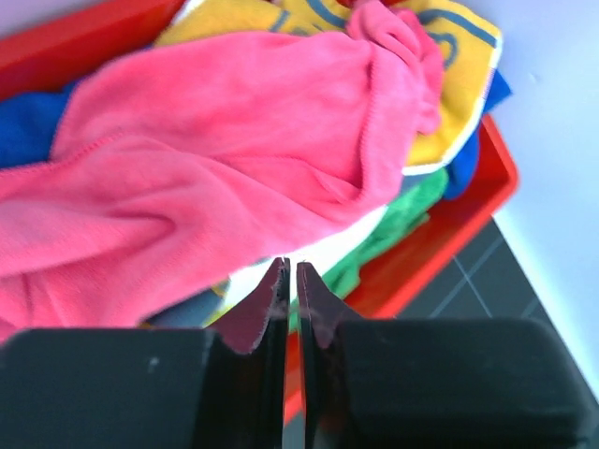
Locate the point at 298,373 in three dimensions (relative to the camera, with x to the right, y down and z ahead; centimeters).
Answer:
(-0.2, 11.1, 27.7)

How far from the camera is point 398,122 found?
0.286 meters

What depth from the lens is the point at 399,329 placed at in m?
0.034

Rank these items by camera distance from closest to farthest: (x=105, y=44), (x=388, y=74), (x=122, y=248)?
(x=122, y=248) → (x=105, y=44) → (x=388, y=74)

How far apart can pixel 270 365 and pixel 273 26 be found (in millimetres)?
280

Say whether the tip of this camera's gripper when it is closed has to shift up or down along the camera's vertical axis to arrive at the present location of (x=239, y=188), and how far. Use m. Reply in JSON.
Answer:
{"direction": "up", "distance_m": 0.042}

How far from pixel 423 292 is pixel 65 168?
353mm

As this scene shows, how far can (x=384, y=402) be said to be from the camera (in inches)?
1.18

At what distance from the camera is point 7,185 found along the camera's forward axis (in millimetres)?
209

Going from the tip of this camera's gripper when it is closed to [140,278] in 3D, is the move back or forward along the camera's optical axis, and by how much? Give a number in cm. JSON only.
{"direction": "forward", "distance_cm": 3.8}

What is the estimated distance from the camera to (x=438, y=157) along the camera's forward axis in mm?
332

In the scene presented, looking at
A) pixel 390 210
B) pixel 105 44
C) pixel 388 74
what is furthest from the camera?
pixel 390 210

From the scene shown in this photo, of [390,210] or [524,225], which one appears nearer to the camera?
[390,210]

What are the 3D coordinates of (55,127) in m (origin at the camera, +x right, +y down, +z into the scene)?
(-0.160, -0.065, 0.238)

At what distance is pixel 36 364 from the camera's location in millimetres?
32

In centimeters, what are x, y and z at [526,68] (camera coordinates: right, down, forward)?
(21.0, -14.7, 33.7)

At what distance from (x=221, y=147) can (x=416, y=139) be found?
0.168m

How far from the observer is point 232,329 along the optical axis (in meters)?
0.080

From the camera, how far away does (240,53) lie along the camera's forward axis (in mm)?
265

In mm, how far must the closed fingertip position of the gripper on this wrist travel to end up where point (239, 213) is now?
78

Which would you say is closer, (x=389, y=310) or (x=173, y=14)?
(x=173, y=14)

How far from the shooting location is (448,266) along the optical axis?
0.426 m

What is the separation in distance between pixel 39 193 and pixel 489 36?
14.54 inches

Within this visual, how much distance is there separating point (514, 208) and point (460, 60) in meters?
0.210

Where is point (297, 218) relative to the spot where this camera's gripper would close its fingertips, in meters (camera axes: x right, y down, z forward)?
(0.001, -0.024, 0.109)

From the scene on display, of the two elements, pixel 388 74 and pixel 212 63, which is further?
pixel 388 74

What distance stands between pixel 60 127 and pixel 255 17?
157mm
